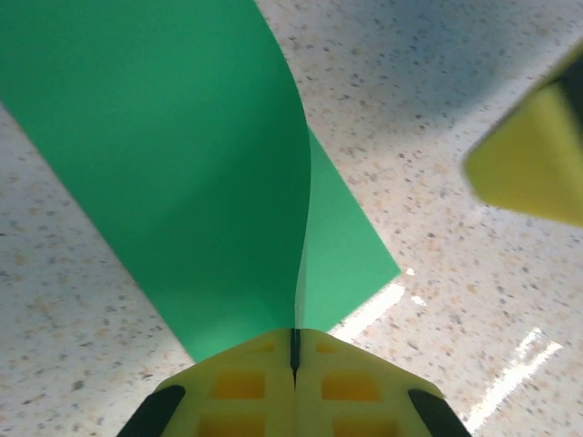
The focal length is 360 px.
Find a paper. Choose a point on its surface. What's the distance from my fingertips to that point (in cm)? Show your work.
Where the fingertips would meet: at (296, 348), depth ≈ 9.3 cm
Paper: at (160, 108), depth ≈ 14.1 cm
Ahead = object depth − fingertip depth = 14.1 − 9.3 = 4.8 cm
Right of the fingertips ≈ -5.3 cm
Down from the fingertips ≈ -7.8 cm
Distance = √(ahead² + right² + down²) = √(4.8² + (-5.3)² + (-7.8)²) = 10.6 cm
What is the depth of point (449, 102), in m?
0.172
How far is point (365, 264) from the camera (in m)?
0.161
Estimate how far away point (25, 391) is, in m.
0.129
